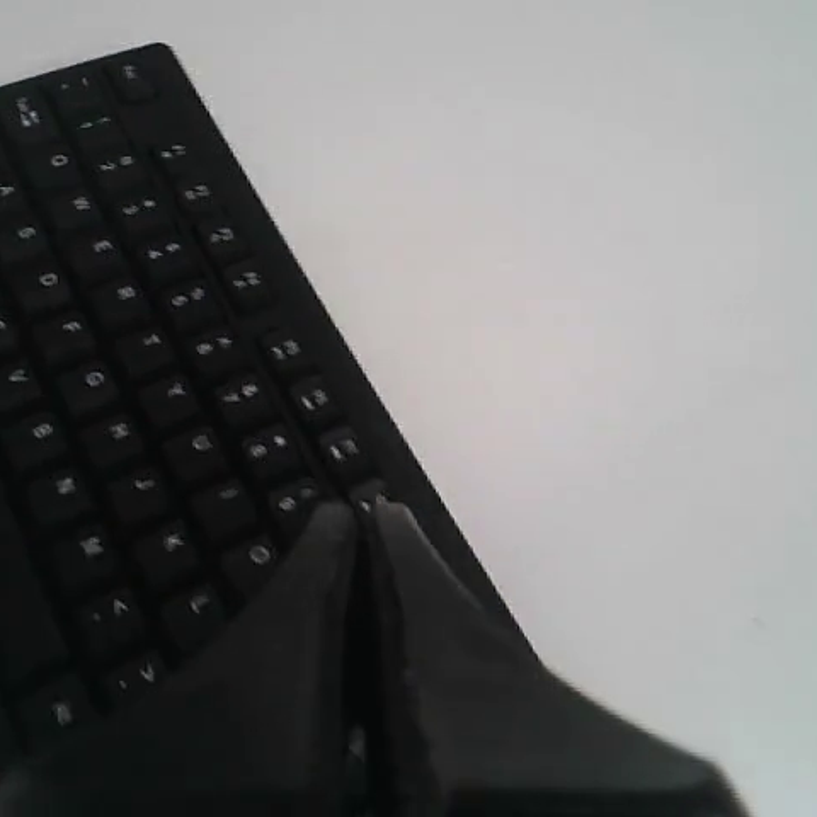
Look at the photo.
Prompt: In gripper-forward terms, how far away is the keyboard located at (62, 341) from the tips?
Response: Roughly 0.144 m.

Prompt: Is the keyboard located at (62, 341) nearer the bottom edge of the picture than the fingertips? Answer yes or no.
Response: No.

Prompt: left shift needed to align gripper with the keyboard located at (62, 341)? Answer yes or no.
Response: Yes.

